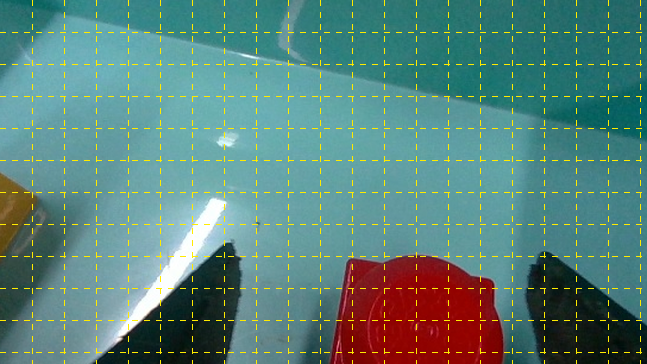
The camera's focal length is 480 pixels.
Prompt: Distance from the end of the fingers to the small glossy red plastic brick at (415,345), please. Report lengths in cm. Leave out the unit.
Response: 2.5

